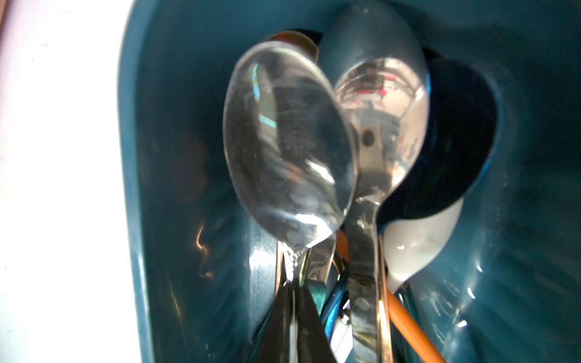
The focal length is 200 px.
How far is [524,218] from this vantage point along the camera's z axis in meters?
0.093

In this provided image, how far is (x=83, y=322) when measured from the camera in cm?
16.3

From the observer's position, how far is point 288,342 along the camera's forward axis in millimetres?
63

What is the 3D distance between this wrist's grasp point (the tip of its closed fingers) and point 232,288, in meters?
0.044

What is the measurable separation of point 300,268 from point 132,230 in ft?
0.208

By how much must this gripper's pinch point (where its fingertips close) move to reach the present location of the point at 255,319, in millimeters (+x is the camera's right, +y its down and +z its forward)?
(-23, 39, 46)

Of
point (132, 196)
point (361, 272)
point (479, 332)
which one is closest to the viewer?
point (132, 196)

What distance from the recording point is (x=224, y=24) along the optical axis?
61 mm

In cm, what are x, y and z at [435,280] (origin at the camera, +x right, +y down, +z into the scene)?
(8.5, 5.4, 11.6)

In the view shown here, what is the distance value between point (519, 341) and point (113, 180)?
0.770 feet

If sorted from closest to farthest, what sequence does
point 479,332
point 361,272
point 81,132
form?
1. point 361,272
2. point 479,332
3. point 81,132

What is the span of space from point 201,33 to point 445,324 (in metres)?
0.177

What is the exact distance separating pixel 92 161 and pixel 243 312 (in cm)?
13.7

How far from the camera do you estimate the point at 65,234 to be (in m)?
0.148

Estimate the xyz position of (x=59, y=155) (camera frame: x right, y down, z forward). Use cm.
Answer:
(-15.4, -1.6, 13.6)

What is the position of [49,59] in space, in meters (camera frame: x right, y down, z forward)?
(-0.146, -0.069, 0.124)

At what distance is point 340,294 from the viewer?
0.098 m

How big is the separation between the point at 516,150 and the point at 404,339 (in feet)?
0.321

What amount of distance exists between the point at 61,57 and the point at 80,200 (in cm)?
8.5

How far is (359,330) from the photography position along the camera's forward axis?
0.092 m

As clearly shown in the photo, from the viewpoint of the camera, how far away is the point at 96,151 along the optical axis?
0.133 m

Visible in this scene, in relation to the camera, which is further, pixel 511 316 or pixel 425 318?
pixel 425 318

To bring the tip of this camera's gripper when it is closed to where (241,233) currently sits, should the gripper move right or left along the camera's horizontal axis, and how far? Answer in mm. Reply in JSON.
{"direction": "left", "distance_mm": 29}

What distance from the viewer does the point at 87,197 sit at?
0.140 meters

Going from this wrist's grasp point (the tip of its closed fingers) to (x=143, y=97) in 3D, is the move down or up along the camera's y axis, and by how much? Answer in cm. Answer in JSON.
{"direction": "up", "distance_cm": 7.1}

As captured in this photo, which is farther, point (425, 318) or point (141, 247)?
point (425, 318)

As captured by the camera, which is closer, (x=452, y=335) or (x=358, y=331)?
(x=358, y=331)
